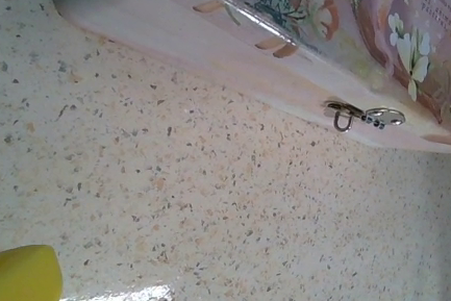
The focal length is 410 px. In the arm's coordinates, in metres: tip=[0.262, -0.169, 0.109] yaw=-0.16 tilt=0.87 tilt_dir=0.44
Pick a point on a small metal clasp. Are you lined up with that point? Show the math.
Small metal clasp: pixel (361, 117)
Spot straight below the gripper: (90, 198)
Error right in the image ≈ 0.093 m
Error up in the image ≈ 0.033 m
Image right, in the arm's axes = (cos(yaw), sin(yaw)) = (cos(-0.16), sin(-0.16)) = (0.987, -0.159)
Image up, in the arm's axes = (-sin(yaw), cos(yaw)) = (0.159, 0.987)
Move = error right × image right + error up × image up = 0.093 × (0.987, -0.159) + 0.033 × (0.159, 0.987) = (0.097, 0.018) m
Goal = tip + move = (0.262, -0.169) + (0.097, 0.018) = (0.359, -0.151) m
Distance to move = √(0.097² + 0.018²) = 0.099 m
Lined up (within 0.02 m)? 0.099 ≥ 0.02, so no
